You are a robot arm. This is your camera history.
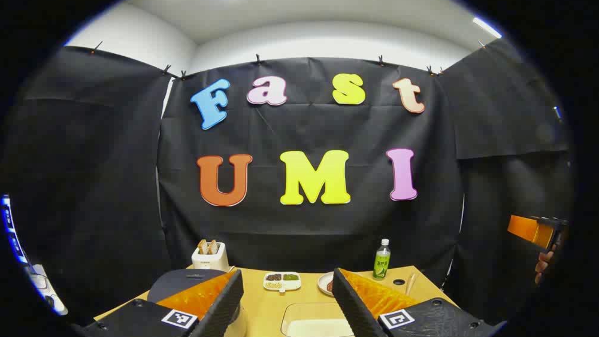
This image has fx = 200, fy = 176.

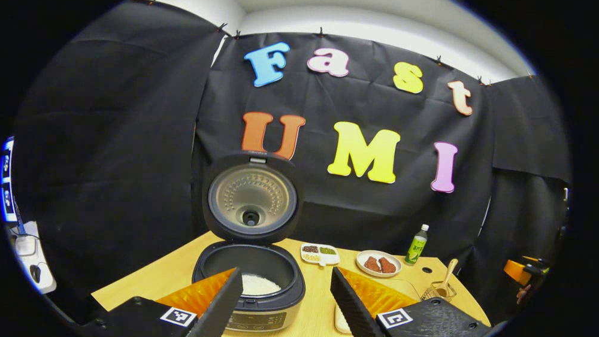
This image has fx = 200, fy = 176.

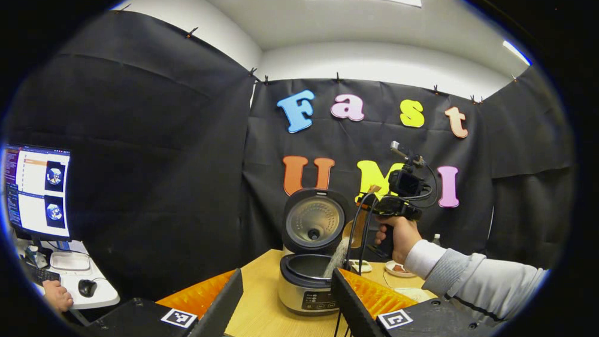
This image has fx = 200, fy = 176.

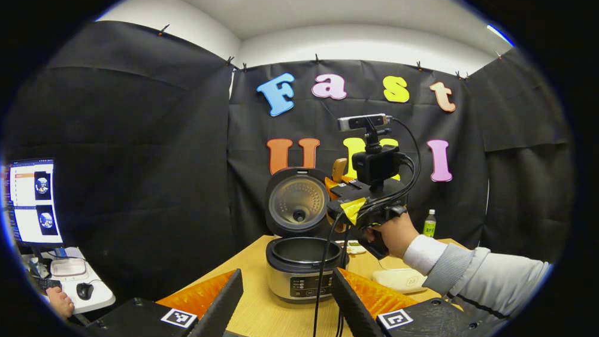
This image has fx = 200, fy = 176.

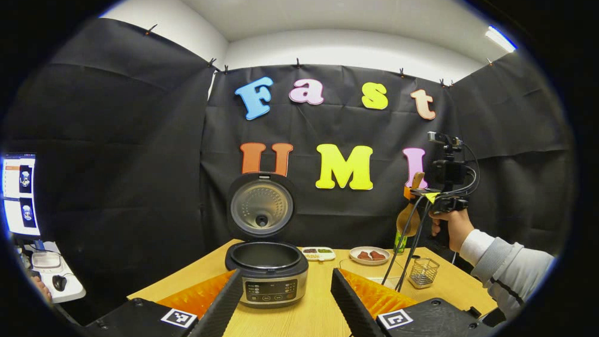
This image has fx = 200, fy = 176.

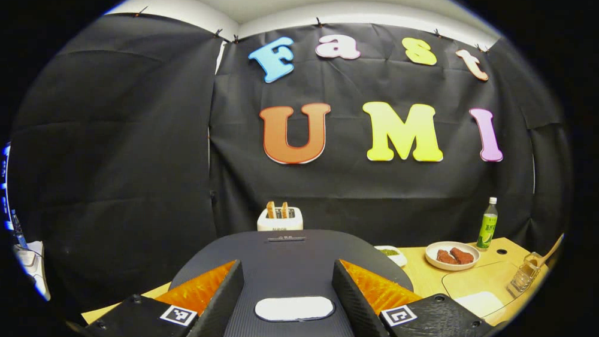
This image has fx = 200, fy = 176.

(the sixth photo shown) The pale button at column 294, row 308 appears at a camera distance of 103 millimetres.
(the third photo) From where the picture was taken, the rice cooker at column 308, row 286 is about 378 millimetres away.
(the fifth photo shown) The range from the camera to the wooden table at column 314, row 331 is 282 millimetres.
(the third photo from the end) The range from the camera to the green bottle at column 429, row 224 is 766 millimetres.
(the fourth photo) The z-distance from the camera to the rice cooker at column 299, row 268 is 395 millimetres.
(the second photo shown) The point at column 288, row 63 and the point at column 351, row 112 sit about 481 millimetres from each other.
